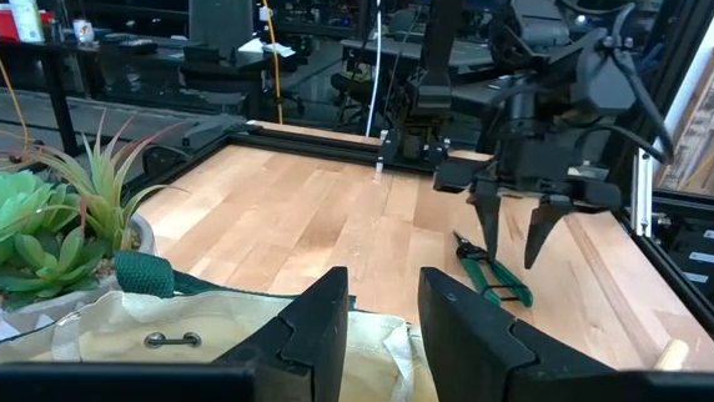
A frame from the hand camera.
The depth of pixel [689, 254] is 727 mm.
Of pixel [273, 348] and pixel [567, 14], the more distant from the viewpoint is pixel [567, 14].
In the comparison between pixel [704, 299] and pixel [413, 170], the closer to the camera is pixel [704, 299].
